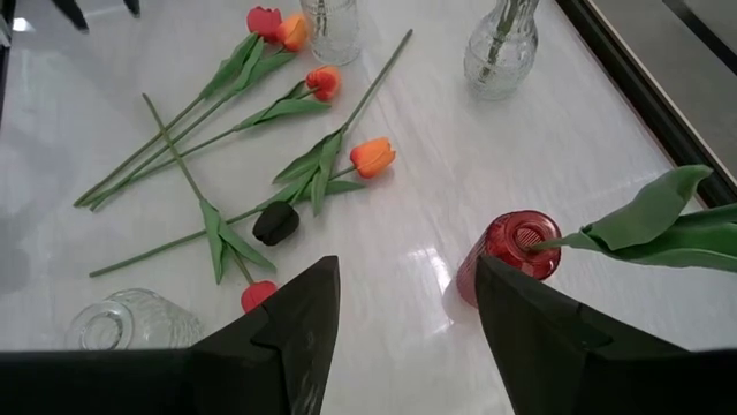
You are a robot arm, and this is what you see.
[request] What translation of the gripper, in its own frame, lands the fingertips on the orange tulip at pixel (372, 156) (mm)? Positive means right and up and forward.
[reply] (-13, -26, 273)
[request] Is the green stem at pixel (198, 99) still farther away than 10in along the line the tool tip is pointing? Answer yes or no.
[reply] Yes
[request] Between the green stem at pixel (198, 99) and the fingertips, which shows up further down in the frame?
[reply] The fingertips
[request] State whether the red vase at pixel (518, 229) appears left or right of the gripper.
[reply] right
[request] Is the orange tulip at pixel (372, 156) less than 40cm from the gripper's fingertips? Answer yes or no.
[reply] Yes
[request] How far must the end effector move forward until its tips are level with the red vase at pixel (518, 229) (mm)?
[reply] 126
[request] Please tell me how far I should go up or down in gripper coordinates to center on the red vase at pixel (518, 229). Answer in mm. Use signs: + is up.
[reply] -42
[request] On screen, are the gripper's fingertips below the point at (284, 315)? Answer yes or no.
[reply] No
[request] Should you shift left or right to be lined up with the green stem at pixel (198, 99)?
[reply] left
